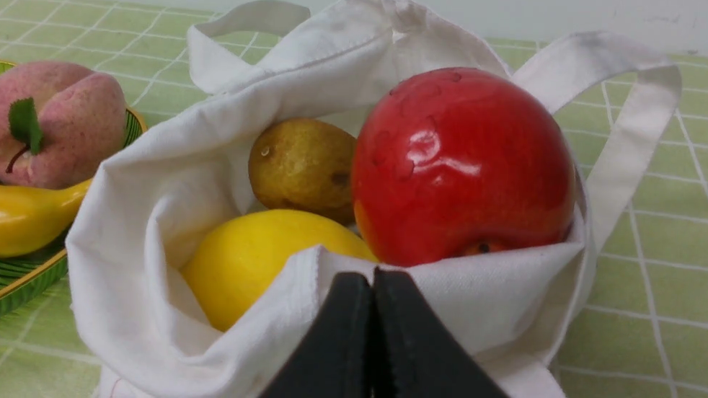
Is the apple at [463, 162]'s width bigger than 7 in? Answer yes or no. Answer: no
Work out how far the peach is from the camera's viewpoint. Answer: Around 14.1 in.
Tell me the distance between the camera and the apple at [463, 162]. Answer: Roughly 8.6 in.
I want to know how far the apple at [463, 162] is from the peach at [78, 96]. Answer: 9.3 in
